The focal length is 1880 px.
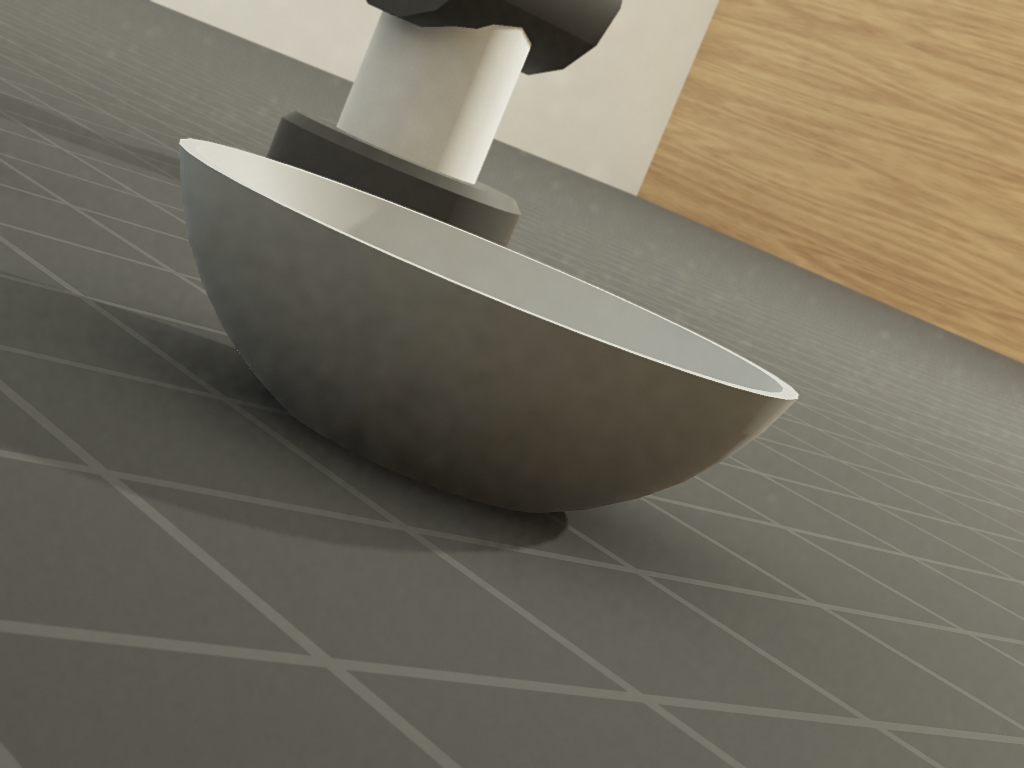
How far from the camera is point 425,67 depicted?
669 millimetres

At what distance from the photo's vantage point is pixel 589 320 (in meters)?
0.39

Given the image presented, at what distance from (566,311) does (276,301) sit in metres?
0.11

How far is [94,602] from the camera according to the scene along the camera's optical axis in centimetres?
19.7

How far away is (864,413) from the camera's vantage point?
0.87 m

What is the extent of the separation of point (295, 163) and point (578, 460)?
383 mm

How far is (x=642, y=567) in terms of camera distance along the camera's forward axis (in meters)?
0.33

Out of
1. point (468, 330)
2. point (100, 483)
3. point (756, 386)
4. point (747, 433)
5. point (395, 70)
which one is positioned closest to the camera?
point (100, 483)

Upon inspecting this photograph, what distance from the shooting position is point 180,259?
1.514 feet

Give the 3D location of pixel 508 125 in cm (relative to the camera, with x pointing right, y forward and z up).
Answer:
(-0.8, 441.9, 60.8)

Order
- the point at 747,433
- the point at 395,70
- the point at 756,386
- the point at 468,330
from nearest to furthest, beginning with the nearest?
the point at 468,330 → the point at 747,433 → the point at 756,386 → the point at 395,70

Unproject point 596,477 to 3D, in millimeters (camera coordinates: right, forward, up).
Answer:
(14, 312, -16)

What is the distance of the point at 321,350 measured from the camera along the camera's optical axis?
0.986 feet

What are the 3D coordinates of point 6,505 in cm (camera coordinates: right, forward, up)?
(-5.8, 21.6, -1.4)

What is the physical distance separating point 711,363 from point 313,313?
10.5 centimetres

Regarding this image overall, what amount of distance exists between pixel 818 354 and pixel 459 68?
0.56m

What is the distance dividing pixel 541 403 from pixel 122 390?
6.6cm

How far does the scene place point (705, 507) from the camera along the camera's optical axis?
419 mm

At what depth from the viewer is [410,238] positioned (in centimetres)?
39.5

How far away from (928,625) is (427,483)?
0.410ft

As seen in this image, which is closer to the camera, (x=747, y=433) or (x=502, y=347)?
(x=502, y=347)

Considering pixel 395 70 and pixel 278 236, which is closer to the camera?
pixel 278 236

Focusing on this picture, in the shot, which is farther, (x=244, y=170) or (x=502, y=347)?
(x=244, y=170)
